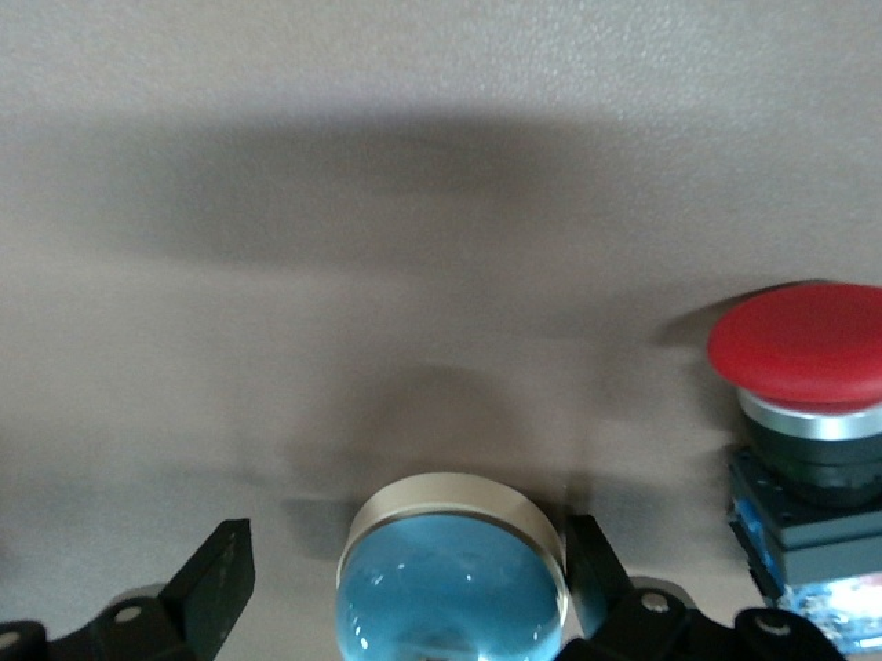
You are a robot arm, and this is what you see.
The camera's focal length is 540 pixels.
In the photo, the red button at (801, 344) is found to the right of the gripper.
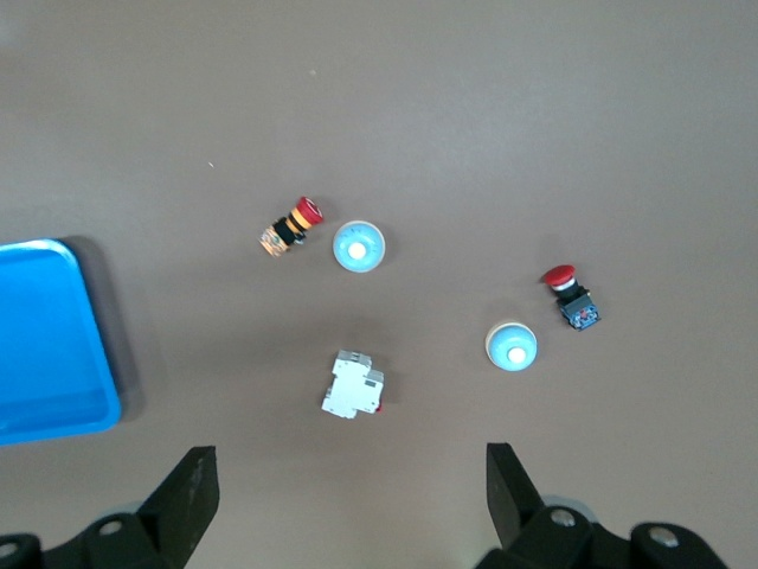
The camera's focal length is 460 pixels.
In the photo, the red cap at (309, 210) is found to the left of the gripper.
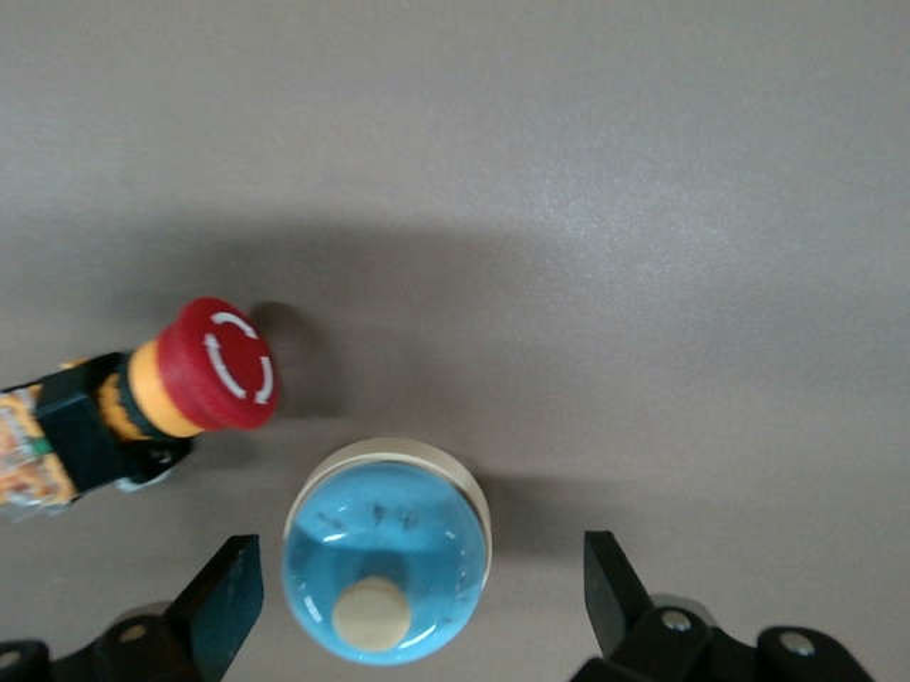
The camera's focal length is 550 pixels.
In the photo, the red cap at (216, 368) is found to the left of the gripper.
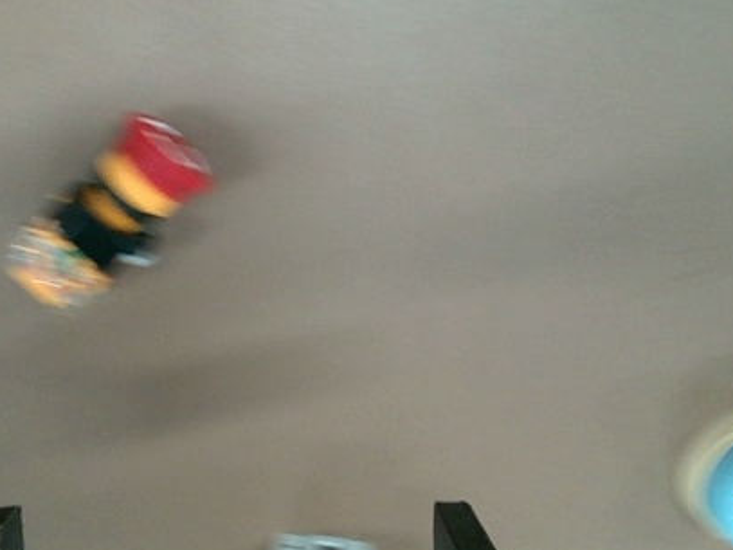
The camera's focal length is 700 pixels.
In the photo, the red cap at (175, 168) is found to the left of the gripper.
